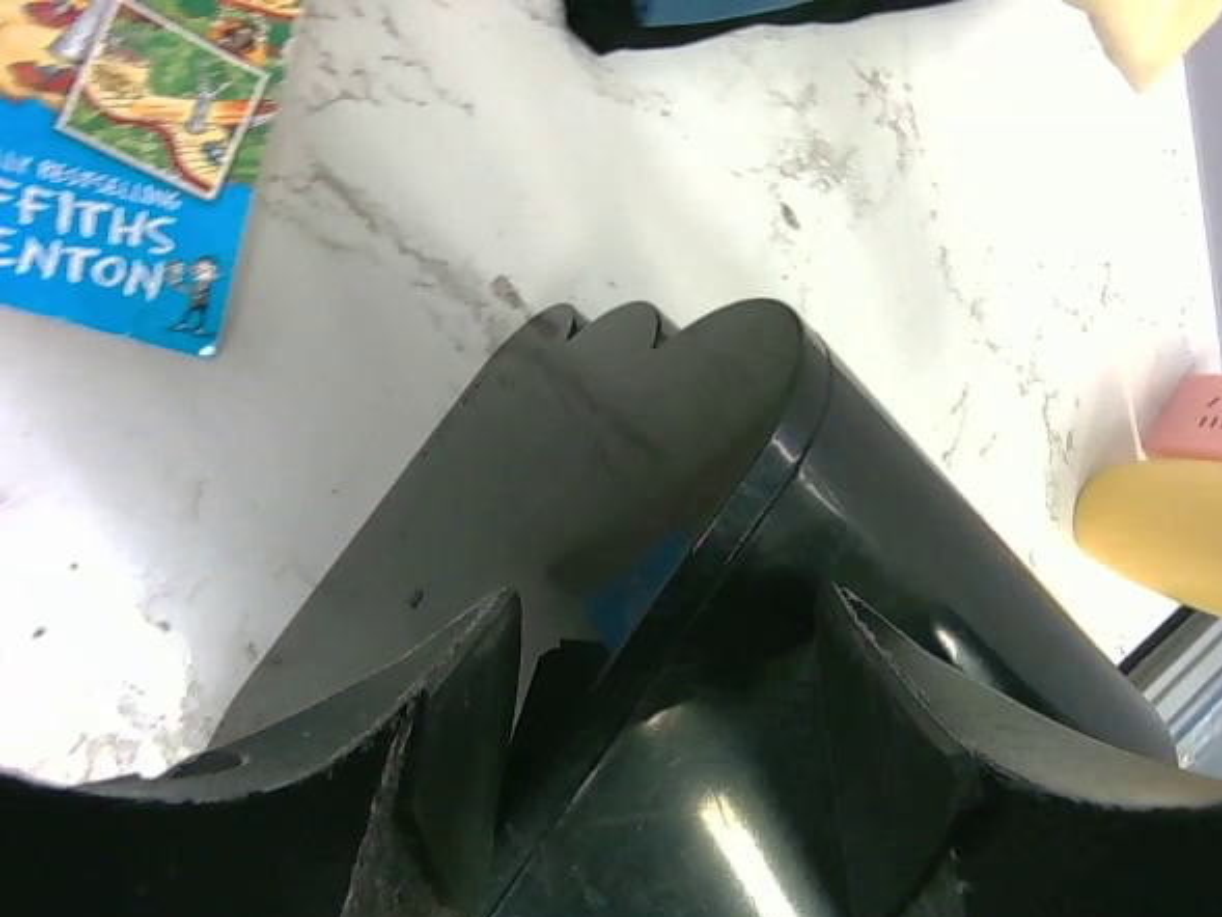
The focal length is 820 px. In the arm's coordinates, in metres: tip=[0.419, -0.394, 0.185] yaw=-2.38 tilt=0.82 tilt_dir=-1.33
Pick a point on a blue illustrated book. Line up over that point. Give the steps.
Blue illustrated book: pixel (135, 102)
Going straight down, the gripper lands at: (666, 602)
Error right in the image ≈ -0.085 m
Error up in the image ≈ 0.110 m
Image right, in the arm's axes = (cos(yaw), sin(yaw)) = (cos(-2.38), sin(-2.38)) = (-0.724, -0.690)
Image up, in the arm's axes = (-sin(yaw), cos(yaw)) = (0.690, -0.724)
Move = error right × image right + error up × image up = -0.085 × (-0.724, -0.690) + 0.110 × (0.690, -0.724) = (0.137, -0.021) m
Target = tip + move = (0.419, -0.394) + (0.137, -0.021) = (0.556, -0.415) m
Distance to move = √(0.137² + (-0.021)²) = 0.139 m
Already lined up (within 0.02 m)? 0.139 ≥ 0.02, so no
